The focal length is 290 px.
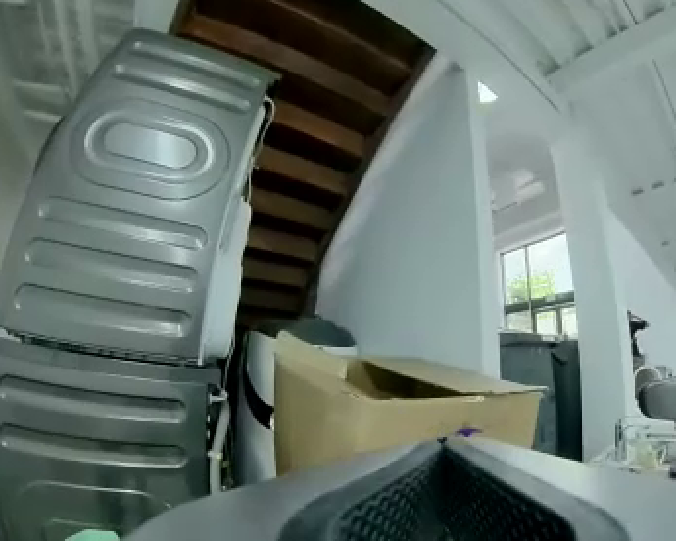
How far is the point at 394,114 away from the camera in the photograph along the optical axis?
1.588m

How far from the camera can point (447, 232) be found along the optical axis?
3.809ft

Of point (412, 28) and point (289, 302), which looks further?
point (289, 302)

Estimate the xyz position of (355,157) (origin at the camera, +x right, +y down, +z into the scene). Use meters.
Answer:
(0.085, -0.677, 1.764)

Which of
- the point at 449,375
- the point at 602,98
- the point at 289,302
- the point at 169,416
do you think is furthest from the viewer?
the point at 289,302

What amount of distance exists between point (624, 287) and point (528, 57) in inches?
58.44

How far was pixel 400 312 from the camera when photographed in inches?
53.76

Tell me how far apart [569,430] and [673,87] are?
2.377 metres

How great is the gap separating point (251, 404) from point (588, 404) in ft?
5.442

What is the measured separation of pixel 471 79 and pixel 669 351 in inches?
250.16

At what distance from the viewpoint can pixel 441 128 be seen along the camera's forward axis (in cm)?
136.8

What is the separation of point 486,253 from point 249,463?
131.8 centimetres

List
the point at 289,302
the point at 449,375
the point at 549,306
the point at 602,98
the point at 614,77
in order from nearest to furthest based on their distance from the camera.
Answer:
the point at 449,375
the point at 614,77
the point at 602,98
the point at 289,302
the point at 549,306

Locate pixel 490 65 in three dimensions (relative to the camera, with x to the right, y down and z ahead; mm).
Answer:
(696, -1078, 1225)

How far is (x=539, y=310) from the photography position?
4.938 m

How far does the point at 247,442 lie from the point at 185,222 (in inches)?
39.34

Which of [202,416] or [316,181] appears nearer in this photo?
[202,416]

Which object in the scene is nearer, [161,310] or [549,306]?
[161,310]

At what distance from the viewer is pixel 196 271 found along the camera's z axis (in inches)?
25.97

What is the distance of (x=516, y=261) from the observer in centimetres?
563.8

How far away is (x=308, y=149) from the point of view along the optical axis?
175.3cm

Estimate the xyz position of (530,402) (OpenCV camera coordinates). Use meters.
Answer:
(0.447, 0.322, 0.562)

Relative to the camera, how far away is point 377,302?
1.597 m
